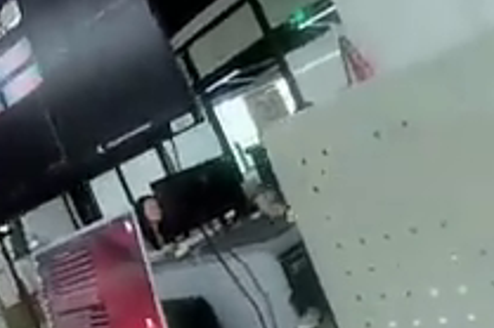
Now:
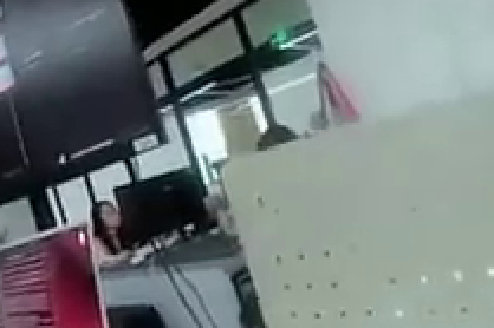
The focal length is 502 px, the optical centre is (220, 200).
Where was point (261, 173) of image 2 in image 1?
[301, 134]
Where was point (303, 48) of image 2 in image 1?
[323, 25]
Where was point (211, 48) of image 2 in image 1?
[231, 35]
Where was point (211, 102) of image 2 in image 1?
[237, 90]
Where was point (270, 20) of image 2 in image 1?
[286, 1]
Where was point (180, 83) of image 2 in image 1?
[205, 73]
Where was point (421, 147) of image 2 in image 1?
[455, 88]
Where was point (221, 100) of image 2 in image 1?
[246, 86]
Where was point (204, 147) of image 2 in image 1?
[235, 135]
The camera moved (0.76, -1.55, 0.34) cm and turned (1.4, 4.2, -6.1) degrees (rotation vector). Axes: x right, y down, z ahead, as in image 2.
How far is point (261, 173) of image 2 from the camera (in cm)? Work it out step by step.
Same point in image 1: (301, 134)
Lens distortion: small
Corrected for the turn = (301, 134) rotated by (-1.4, -4.2, 6.1) degrees = (269, 154)
Shift in y = 154 - 173 = -19 px
Pixels from centre = 154 - 200 = -46 px
Depth = (focal length * move down - pixels from centre * move ahead) / shift = (502 * (-1.55) - (-46) * 0.34) / (-19) = (-778.1 - (-15.64)) / (-19) = -762.46 / (-19) = 40.1 cm
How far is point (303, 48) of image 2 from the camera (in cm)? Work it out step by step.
Same point in image 1: (323, 25)
Lens distortion: too large to triangulate
Estimated depth ~ 379.6 cm
